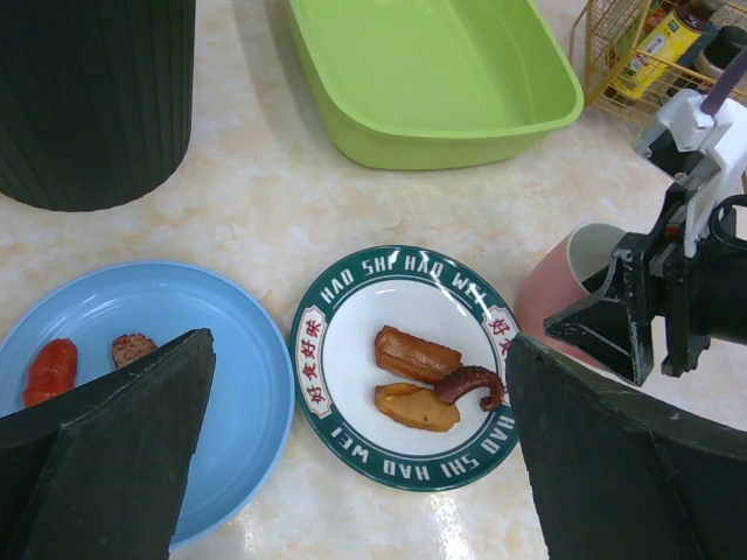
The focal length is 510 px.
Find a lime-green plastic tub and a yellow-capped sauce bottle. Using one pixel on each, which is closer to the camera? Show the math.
Lime-green plastic tub: pixel (440, 76), depth ≈ 59.1 cm
Yellow-capped sauce bottle: pixel (682, 28), depth ≈ 49.5 cm
Comparison: 49.5 < 59.1
Closer to the camera: yellow-capped sauce bottle
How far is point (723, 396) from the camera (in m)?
0.475
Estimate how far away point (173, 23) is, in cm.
31.6
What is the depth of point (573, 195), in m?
0.552
